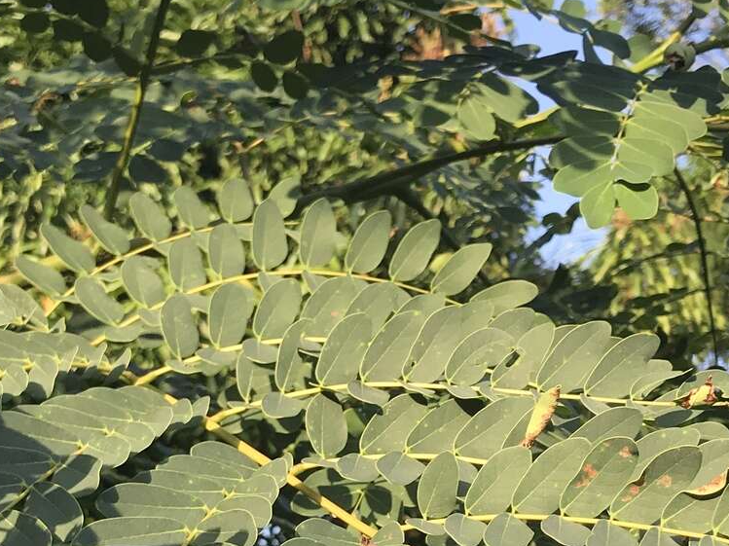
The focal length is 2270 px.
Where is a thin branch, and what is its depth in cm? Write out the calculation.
Pixel: (703, 267)
Opposite edges: (680, 171), (718, 363)
Span in the image = sqrt((718 - 680)**2 + (363 - 171)**2) = 196 px
True span ~ 10.0 cm
Distance from the camera = focal length * true span / span in the image = 2270 * 10.0 / 196 = 115.8 cm
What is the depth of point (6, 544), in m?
0.741
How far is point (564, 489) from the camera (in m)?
0.777
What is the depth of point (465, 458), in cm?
80.5
